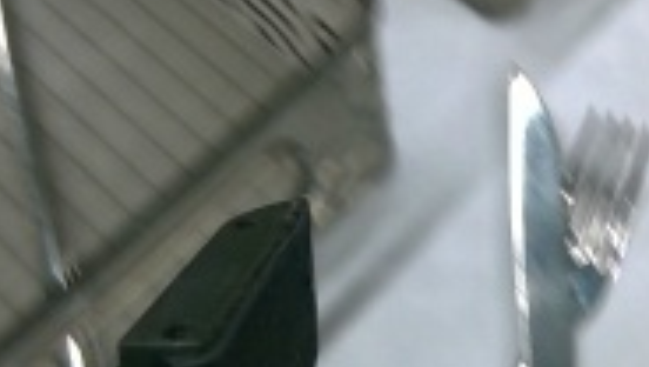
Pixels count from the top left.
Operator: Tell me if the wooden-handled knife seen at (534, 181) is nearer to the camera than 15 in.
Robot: Yes
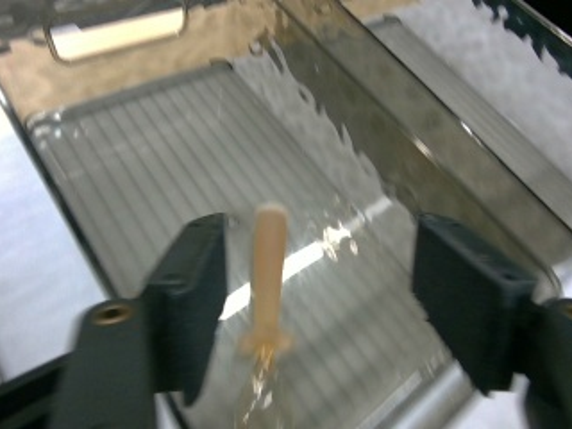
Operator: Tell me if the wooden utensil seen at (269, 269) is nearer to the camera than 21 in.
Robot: Yes
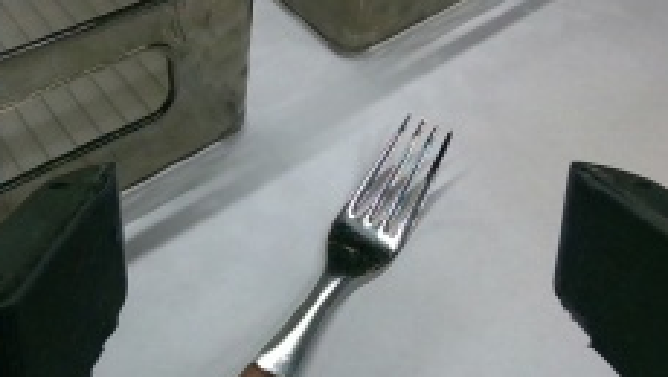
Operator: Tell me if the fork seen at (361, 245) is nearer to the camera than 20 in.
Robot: Yes
